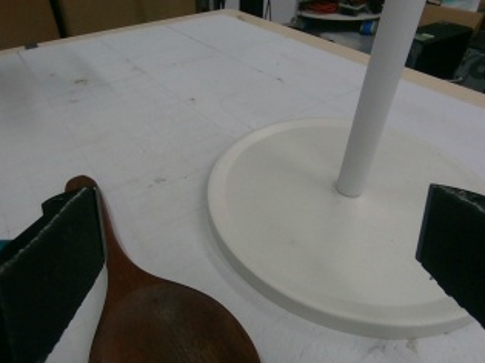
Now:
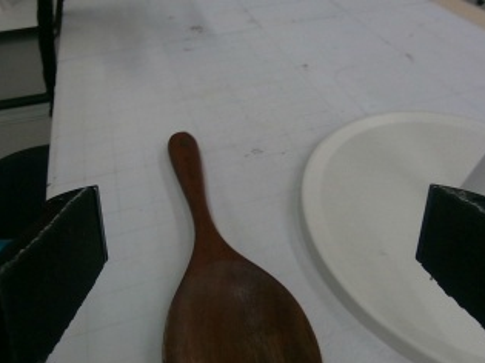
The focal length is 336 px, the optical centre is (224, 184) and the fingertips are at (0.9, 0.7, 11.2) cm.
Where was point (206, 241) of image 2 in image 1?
[120, 273]
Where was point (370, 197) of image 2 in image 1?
[271, 198]
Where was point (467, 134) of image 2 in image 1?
[338, 131]
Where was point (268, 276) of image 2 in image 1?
[192, 290]
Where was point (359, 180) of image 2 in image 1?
[259, 185]
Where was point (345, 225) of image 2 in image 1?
[255, 227]
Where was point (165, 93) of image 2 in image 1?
[56, 143]
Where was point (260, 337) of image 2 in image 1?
[195, 353]
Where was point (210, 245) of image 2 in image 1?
[125, 276]
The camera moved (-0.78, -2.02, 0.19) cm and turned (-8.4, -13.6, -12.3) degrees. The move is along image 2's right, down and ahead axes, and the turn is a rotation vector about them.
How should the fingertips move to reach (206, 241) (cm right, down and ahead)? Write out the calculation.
Match in image 1: (120, 273)
Lens distortion: small
Without the rotation = (120, 273) rotated by (8.4, 13.6, 12.3) degrees = (194, 205)
Disparity in y = 205 - 241 = -36 px
Pixels from centre = 205 - 184 = 21 px
Depth = (focal length * move down - pixels from centre * move ahead) / disparity = (336 * (-2.02) - 21 * 0.19) / (-36) = (-678.72 - 3.99) / (-36) = -682.71 / (-36) = 19.0 cm
Right of the camera = (x - centre x) * depth / focal length = (206 - 224) * 19.0 / 336 = -1.0 cm
Down from the camera = (y - centre y) * depth / focal length = (241 - 184) * 19.0 / 336 = 3.2 cm
Offset = (right, down, depth) - fingertips = (-1.0, 3.2, 19.0) - (0.9, 0.7, 11.2) = (-1.9, 2.5, 7.8) cm
Between the fingers? no
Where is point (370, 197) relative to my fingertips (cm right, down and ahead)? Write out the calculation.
Match in image 1: (271, 198)
Lens distortion: small
Without the rotation = (271, 198) rotated by (8.4, 13.6, 12.3) degrees = (358, 167)
Disparity in y = 167 - 197 = -30 px
Pixels from centre = 167 - 184 = -17 px
Depth = (focal length * move down - pixels from centre * move ahead) / disparity = (336 * (-2.02) - (-17) * 0.19) / (-30) = (-678.72 - (-3.23)) / (-30) = -675.49 / (-30) = 22.5 cm
Right of the camera = (x - centre x) * depth / focal length = (370 - 224) * 22.5 / 336 = 9.8 cm
Down from the camera = (y - centre y) * depth / focal length = (197 - 184) * 22.5 / 336 = 0.9 cm
Offset = (right, down, depth) - fingertips = (9.8, 0.9, 22.5) - (0.9, 0.7, 11.2) = (8.9, 0.2, 11.3) cm
Between the fingers? no
